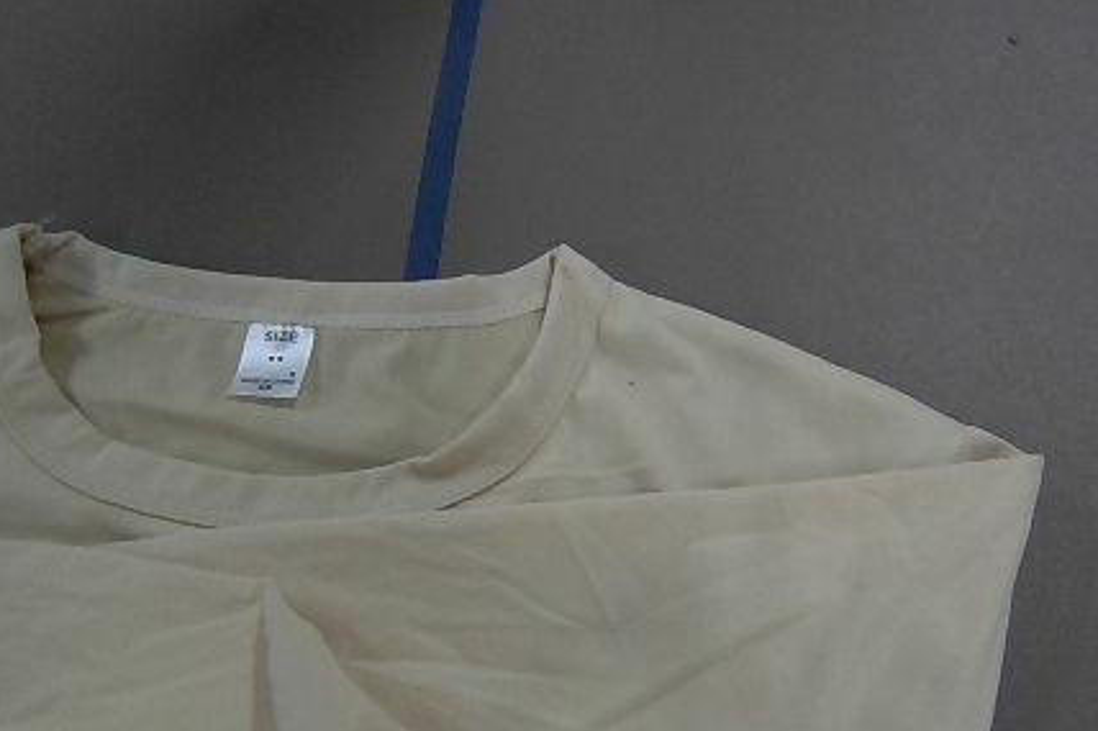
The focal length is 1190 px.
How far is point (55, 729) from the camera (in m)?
0.309
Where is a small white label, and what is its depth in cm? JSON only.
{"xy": [273, 360], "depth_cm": 35.3}
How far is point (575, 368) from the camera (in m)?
0.353
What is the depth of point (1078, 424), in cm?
34.6
